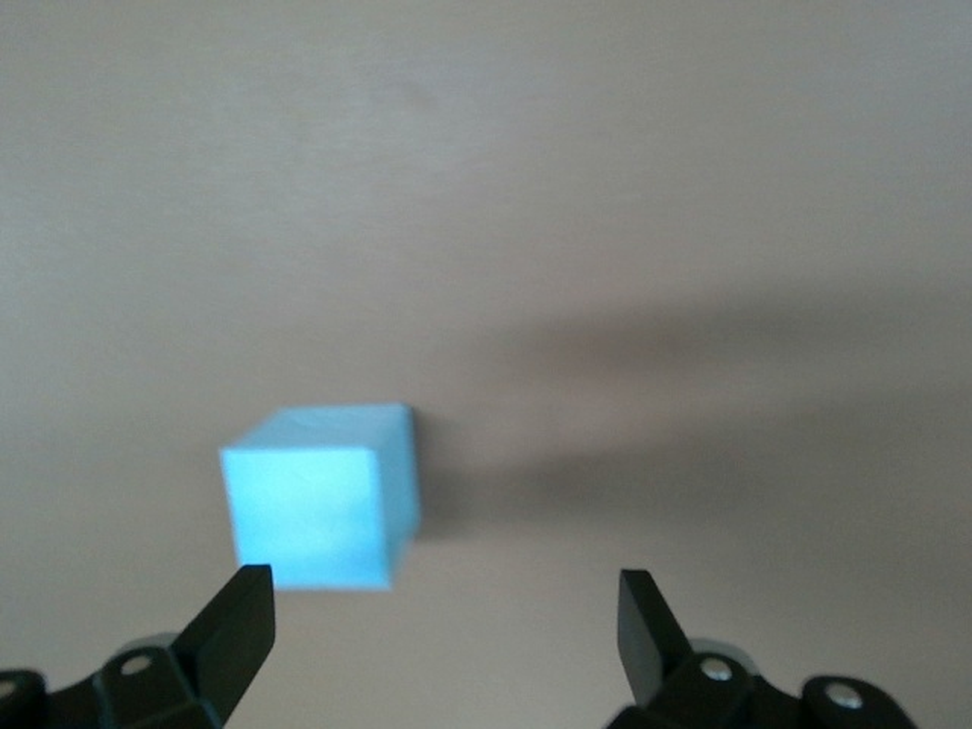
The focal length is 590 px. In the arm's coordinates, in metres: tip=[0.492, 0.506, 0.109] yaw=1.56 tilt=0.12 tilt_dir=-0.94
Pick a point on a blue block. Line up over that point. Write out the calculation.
Blue block: pixel (322, 489)
Where the gripper would land: (488, 447)
Error right in the picture ≈ -0.053 m
Error up in the picture ≈ 0.007 m (measured in the arm's xy plane; from this camera angle, the point appears below the landing spot)
Picture right, in the arm's axes = (cos(yaw), sin(yaw)) = (cos(1.56), sin(1.56)) = (0.011, 1.000)
Picture up, in the arm's axes = (-sin(yaw), cos(yaw)) = (-1.000, 0.011)
Move = error right · picture right + error up · picture up = -0.053 · (0.011, 1.000) + 0.007 · (-1.000, 0.011) = (-0.008, -0.053) m
Target = tip + move = (0.492, 0.506) + (-0.008, -0.053) = (0.484, 0.453) m
Distance to move = √((-0.008)² + (-0.053)²) = 0.054 m
Lined up already (within 0.02 m)? 0.054 ≥ 0.02, so no
